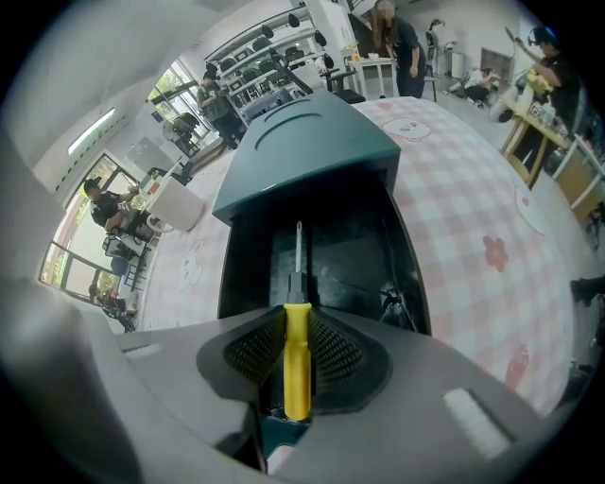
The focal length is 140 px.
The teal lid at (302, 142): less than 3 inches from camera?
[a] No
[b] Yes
[a]
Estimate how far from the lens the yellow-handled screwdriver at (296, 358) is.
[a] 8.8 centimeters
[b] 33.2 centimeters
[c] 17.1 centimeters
[a]
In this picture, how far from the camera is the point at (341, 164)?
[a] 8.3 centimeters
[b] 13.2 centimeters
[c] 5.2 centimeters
[a]
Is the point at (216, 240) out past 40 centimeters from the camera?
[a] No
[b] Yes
[a]
